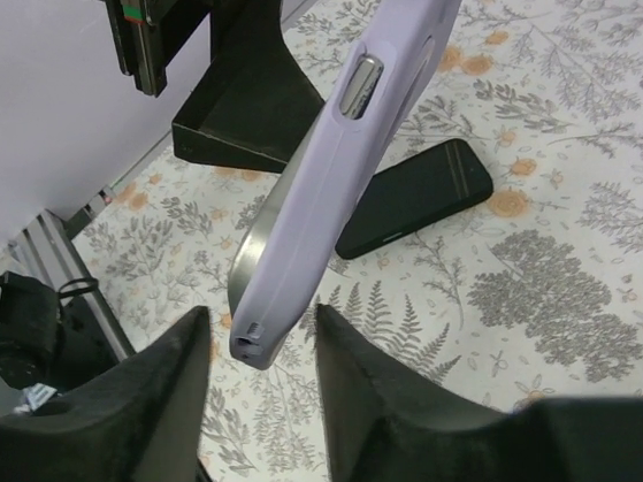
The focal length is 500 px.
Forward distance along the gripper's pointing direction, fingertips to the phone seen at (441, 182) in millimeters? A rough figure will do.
Still 258 mm.
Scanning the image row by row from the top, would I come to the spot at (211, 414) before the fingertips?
No.
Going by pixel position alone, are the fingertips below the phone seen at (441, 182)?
Yes.
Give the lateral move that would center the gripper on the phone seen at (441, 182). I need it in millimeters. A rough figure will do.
Roughly 160 mm to the right for the phone seen at (441, 182).
